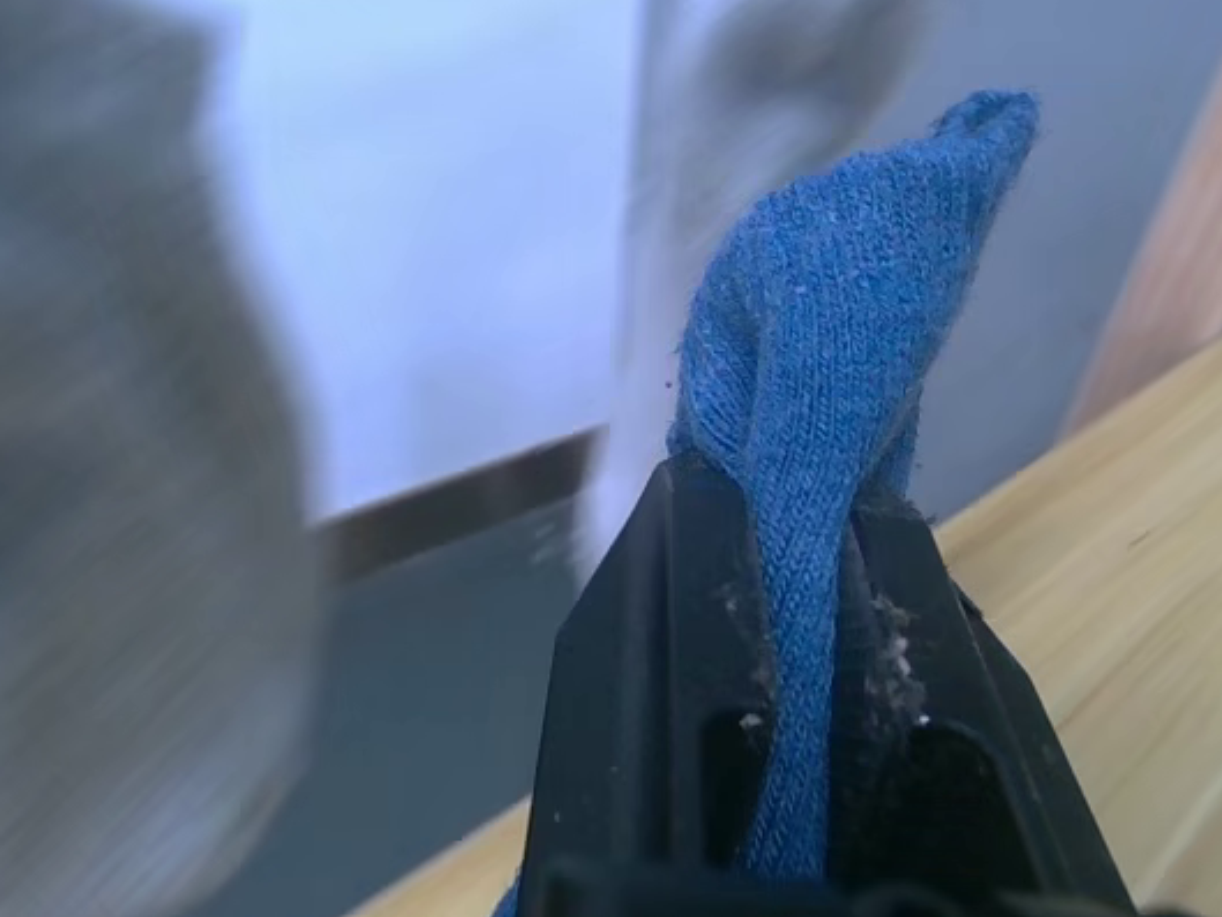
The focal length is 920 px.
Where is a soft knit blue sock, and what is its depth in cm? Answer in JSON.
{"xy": [835, 375], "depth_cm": 7.7}
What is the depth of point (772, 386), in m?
0.08
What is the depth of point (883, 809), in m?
0.06
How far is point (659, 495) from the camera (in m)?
0.08
